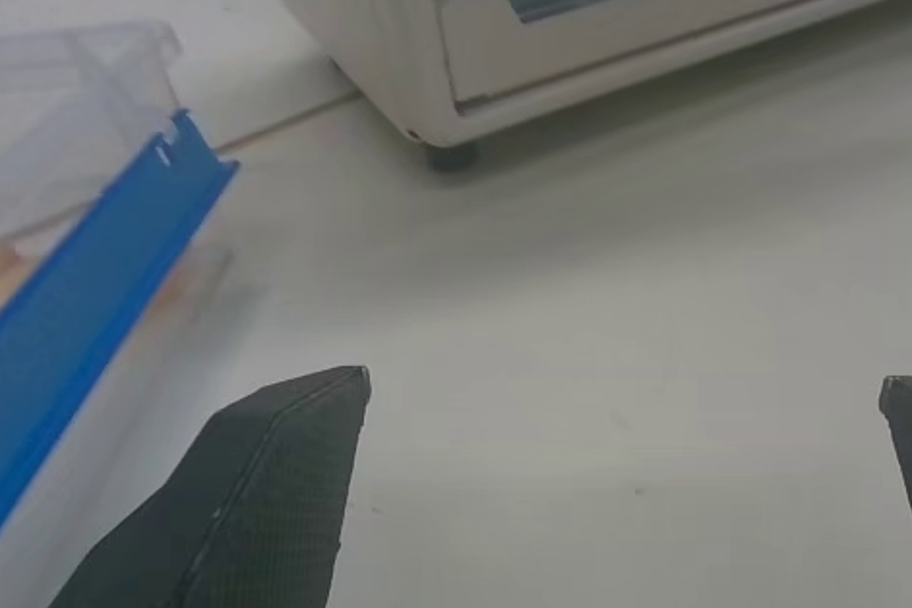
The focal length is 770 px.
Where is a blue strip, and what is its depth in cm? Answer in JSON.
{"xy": [37, 359], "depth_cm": 14.0}
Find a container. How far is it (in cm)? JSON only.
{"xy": [90, 250], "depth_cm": 15.6}
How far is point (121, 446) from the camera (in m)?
0.17
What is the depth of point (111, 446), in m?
0.17
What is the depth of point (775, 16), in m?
0.25
